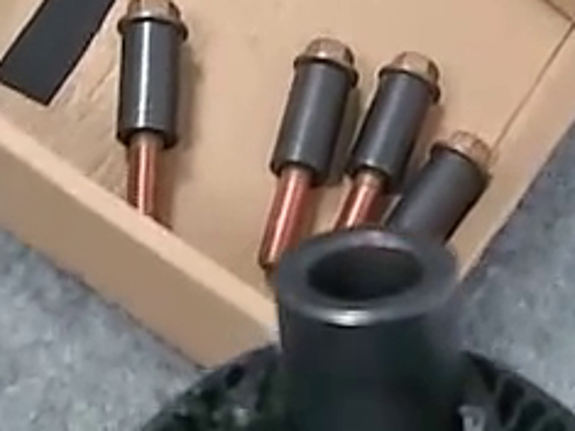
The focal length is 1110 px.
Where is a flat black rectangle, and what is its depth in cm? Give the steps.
Position in the image: (62, 30)
Edge pixels: (35, 13), (87, 49)
Apparent span = sqrt((87 - 35)^2 + (49 - 13)^2) = 63 px
Real span: about 1.9 cm
Depth = focal length * real span / apparent span = 1110 * 1.9 / 63 = 33.5 cm
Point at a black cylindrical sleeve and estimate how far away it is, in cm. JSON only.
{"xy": [378, 422], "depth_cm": 12.0}
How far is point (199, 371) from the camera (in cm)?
31.2
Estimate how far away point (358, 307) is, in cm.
11.6
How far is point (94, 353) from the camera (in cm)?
30.7
